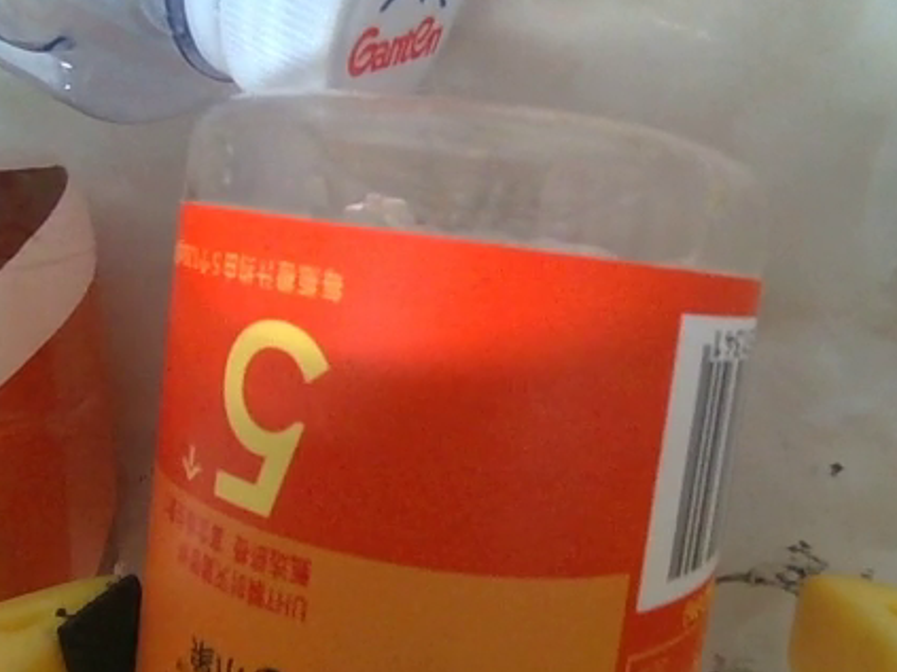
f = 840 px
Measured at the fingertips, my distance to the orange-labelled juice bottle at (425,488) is 38 millimetres.
